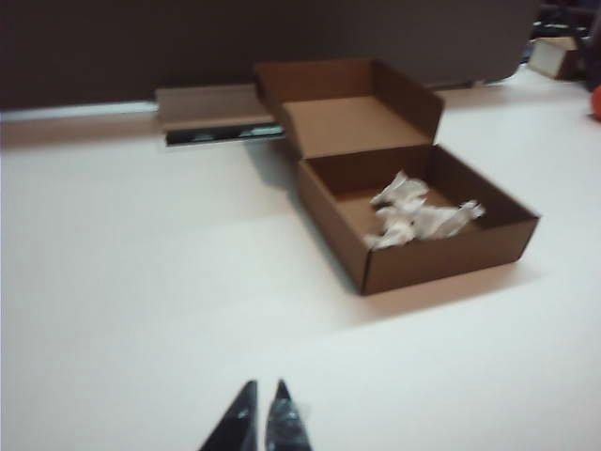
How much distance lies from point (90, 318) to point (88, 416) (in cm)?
9.8

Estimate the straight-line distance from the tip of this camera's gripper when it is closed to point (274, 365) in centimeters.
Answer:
27.5

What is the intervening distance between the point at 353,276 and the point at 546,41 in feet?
3.23

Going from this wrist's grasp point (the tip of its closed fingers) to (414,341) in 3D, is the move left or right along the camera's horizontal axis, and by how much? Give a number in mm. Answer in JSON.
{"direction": "right", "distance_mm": 105}

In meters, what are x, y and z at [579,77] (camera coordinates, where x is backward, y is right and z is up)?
(-1.063, 0.675, 0.371)

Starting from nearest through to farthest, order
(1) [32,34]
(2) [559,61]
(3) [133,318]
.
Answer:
(3) [133,318], (1) [32,34], (2) [559,61]

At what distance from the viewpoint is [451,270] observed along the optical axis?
0.45 meters

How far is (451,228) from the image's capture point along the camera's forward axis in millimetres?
480

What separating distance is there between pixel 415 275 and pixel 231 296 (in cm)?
18.6

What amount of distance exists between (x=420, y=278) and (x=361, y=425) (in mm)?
171

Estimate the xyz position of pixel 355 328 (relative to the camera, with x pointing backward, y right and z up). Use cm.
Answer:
(-39.5, 4.4, -9.4)

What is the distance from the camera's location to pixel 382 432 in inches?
12.54

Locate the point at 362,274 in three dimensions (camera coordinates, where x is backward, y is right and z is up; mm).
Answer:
(-411, 53, -47)

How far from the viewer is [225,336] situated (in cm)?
37.7

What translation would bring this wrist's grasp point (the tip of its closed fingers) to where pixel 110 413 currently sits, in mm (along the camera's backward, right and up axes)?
(-221, -137, -100)

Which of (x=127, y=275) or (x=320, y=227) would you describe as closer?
(x=127, y=275)

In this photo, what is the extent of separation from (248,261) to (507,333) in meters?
0.27

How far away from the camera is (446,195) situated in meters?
0.58

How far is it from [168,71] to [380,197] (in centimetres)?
41.9

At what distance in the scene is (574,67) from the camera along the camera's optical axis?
40.99 inches

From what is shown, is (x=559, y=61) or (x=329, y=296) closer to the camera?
(x=329, y=296)

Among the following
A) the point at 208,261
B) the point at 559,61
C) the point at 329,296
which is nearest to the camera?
the point at 329,296

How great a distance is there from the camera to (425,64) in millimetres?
865

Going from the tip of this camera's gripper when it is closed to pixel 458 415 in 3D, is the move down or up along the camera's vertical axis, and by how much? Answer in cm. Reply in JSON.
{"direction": "down", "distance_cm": 10.9}

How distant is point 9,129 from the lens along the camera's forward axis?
65.7cm

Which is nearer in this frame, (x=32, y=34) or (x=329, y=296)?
(x=329, y=296)

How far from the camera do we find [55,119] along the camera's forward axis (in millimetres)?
692
